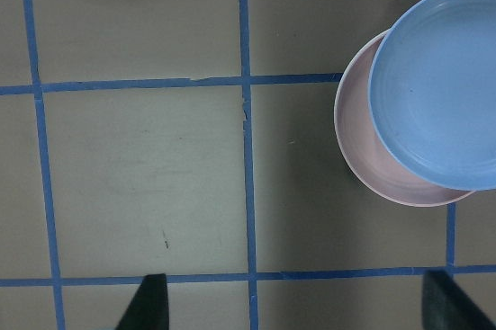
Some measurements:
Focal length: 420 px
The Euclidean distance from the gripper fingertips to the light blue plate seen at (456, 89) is 35.6 centimetres.
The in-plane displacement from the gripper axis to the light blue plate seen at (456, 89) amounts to 19.3 centimetres right and 7.0 centimetres up.
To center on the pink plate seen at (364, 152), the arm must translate right.
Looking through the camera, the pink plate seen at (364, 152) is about 47.2 centimetres away.
